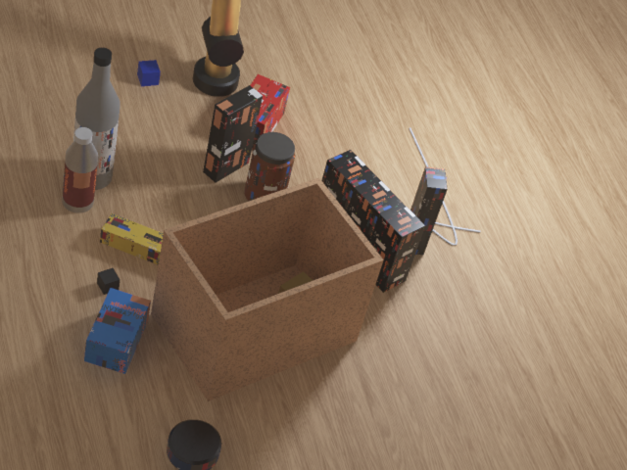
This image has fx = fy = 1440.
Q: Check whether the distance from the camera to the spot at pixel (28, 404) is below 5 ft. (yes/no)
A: No.
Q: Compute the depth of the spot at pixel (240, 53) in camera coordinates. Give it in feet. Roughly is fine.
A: 9 ft.
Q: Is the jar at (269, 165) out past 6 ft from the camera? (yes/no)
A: Yes.
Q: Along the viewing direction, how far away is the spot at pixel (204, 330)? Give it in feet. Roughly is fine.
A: 8 ft.
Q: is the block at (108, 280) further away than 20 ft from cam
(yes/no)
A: No.
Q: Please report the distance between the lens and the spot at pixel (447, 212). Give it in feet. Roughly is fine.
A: 9 ft.
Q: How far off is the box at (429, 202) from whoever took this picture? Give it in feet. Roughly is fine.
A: 8 ft.
